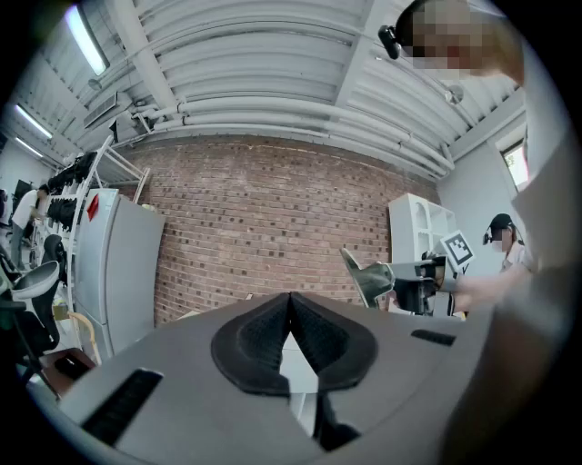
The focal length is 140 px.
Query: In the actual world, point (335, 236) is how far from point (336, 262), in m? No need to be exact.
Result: Close to 0.22 m.
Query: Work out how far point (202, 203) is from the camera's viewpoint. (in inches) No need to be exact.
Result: Around 44 in.
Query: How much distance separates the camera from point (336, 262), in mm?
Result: Roughly 1139 mm.
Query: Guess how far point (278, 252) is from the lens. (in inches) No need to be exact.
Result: 44 in.
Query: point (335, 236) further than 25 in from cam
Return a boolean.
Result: True
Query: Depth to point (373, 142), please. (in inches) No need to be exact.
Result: Close to 49 in.
